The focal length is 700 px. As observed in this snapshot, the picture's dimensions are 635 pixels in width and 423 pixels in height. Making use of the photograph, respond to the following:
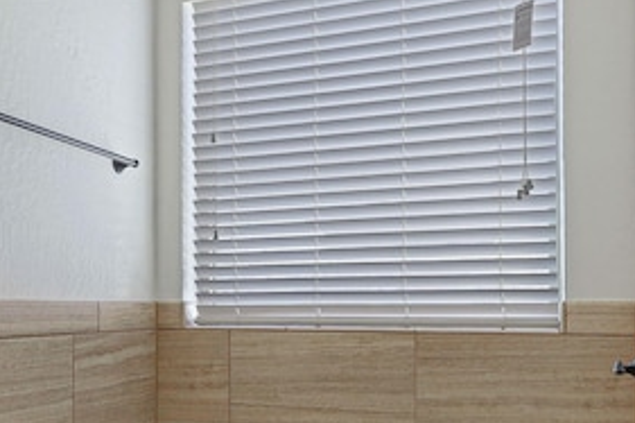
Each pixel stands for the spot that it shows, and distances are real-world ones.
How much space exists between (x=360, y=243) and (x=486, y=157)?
42 cm

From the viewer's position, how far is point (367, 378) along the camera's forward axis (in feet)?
6.37

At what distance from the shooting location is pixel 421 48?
207 cm

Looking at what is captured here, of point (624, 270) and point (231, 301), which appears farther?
point (231, 301)

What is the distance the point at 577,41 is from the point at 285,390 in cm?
123

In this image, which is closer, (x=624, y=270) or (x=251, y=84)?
(x=624, y=270)

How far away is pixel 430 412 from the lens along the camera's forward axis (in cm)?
188

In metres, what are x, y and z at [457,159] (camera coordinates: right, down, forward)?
(0.39, -0.13, 1.99)

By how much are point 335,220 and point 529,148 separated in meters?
0.57

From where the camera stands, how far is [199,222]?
2.23m

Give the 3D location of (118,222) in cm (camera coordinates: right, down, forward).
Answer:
(-58, 4, 206)

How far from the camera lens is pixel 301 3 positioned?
2.21 m

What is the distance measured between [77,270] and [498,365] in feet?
3.77

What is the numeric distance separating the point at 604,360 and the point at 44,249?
4.74 ft

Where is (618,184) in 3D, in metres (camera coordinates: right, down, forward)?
(0.76, -0.06, 1.84)

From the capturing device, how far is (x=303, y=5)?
2205mm

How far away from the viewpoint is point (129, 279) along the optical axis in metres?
2.09

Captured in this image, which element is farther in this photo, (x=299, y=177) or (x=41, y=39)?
(x=299, y=177)

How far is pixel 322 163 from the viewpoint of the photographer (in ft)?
6.94

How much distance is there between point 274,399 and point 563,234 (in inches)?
36.4

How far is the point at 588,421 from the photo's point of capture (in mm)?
1758
